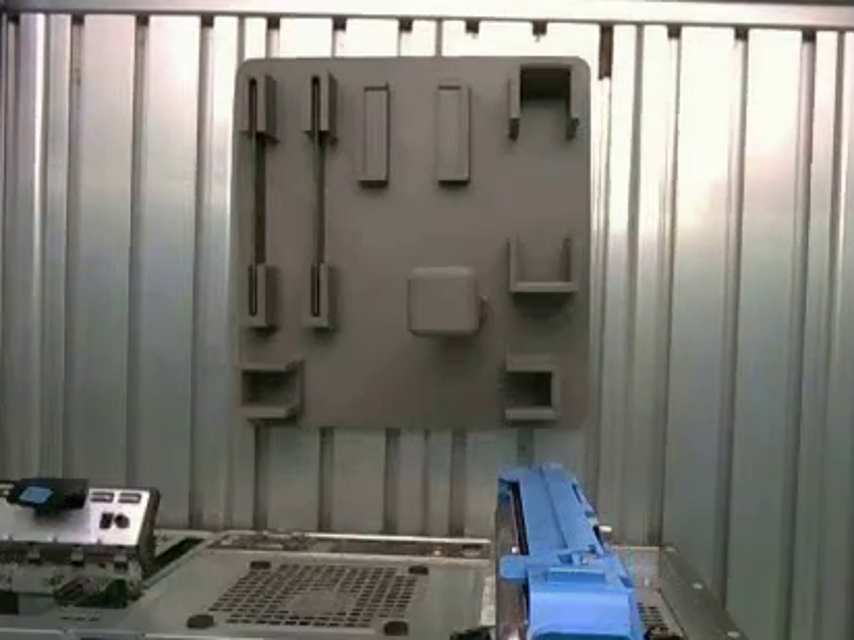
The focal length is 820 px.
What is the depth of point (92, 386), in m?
0.50
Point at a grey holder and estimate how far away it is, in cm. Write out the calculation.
Position in the image: (409, 199)
Opposite edges: (412, 59), (412, 427)
Size in the image = 427 - 59 = 368 px
True size ≈ 21.6 cm
Distance from the camera = focal length × true size / size in the image = 820 × 21.6 / 368 = 48.1 cm
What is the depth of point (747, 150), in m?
0.48
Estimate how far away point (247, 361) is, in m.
0.45
